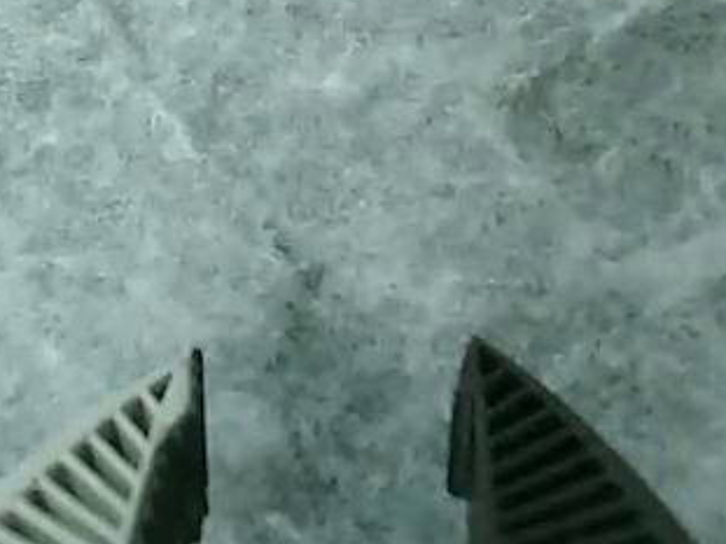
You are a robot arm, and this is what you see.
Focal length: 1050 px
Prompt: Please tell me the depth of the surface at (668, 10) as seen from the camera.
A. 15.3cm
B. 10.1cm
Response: A

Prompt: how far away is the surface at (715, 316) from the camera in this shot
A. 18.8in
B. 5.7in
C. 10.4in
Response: B

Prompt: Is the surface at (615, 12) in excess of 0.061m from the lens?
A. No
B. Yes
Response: B

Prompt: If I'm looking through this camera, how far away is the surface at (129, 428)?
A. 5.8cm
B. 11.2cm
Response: B

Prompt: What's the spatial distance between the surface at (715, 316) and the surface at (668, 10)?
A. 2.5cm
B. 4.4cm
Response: B

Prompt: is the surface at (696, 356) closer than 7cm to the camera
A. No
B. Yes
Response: A

